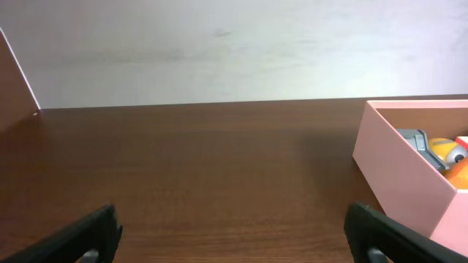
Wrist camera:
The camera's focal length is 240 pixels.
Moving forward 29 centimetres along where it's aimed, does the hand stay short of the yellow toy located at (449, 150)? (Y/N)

N

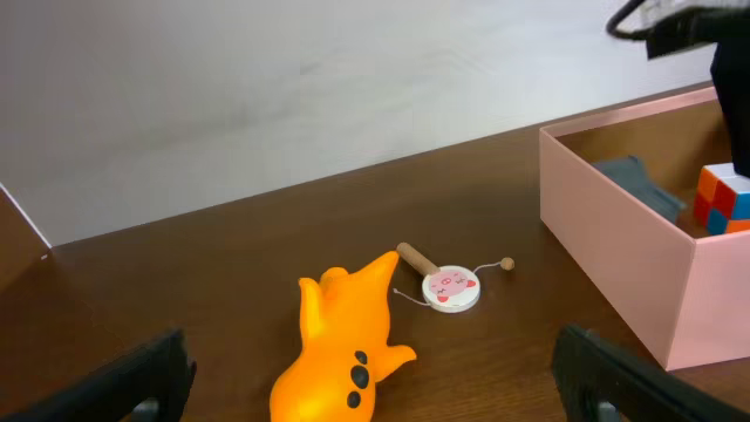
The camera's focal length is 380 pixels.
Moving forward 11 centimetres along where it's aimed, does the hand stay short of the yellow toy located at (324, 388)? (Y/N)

N

